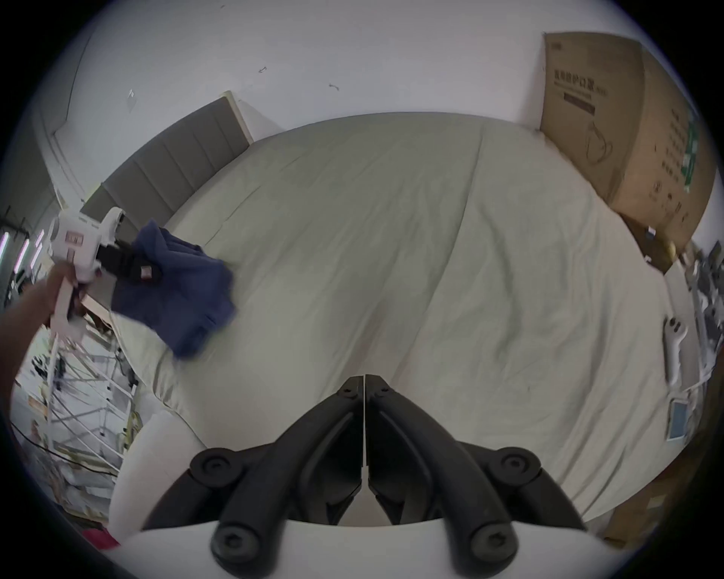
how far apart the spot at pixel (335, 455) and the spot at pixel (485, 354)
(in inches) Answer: roughly 7.1 in
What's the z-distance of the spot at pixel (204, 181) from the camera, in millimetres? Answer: roughly 753 mm
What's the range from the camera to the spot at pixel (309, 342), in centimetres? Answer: roughly 22.9 cm
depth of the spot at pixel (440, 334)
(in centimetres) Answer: roughly 20.6 cm
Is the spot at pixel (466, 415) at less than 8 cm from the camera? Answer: nope
